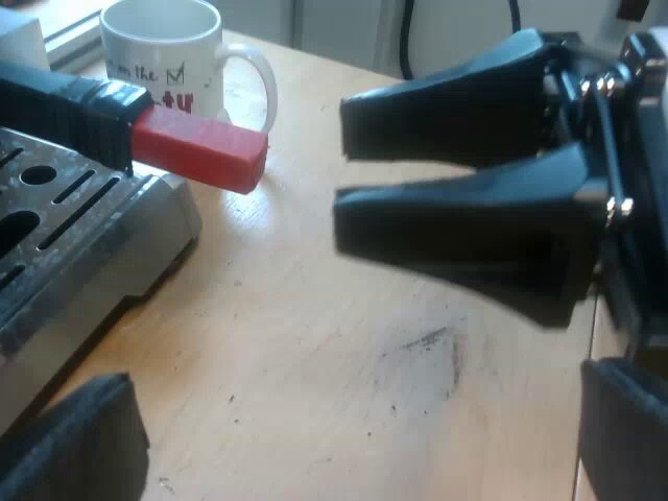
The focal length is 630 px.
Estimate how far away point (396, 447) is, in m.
0.318
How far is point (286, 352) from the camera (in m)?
0.354
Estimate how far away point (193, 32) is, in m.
0.462
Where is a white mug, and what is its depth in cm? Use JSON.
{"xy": [167, 52], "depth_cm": 41.2}
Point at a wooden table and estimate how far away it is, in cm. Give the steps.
Location: (313, 343)
Edge pixels: (195, 250), (575, 455)
Apparent span = sqrt((575 - 195)^2 + (455 - 250)^2) = 432 px
Actual span: about 25.1 cm
Depth = focal length * actual span / apparent span = 630 * 25.1 / 432 = 36.6 cm
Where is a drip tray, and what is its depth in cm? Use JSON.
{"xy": [94, 224], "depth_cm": 32.8}
